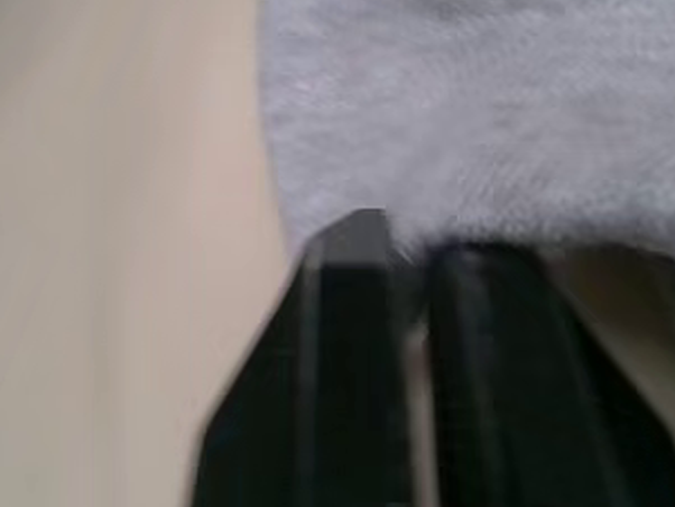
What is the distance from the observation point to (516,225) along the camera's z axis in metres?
0.075

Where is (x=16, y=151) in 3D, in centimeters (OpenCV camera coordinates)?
(-6.8, -2.2, 18.6)

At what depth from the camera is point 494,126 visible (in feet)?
0.289

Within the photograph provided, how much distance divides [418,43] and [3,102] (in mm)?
122

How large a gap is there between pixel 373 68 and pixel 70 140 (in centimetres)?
8.5

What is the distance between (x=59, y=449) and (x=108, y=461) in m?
0.014

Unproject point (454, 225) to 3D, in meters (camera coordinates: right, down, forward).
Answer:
(0.010, -0.003, 0.078)

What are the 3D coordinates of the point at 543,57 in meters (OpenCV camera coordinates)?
(0.022, -0.021, 0.094)

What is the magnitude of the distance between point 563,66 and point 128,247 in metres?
0.084

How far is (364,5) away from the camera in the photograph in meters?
0.111

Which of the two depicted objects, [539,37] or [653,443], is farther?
[539,37]

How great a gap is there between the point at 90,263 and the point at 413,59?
0.077 metres

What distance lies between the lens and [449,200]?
0.081m

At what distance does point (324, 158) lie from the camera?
0.109m

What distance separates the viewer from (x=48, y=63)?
0.615 ft

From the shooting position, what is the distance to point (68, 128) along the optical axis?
0.573 ft

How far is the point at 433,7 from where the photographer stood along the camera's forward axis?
107 mm

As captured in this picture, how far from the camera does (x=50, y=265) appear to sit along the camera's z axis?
0.545 feet

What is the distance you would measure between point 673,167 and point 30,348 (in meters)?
0.128
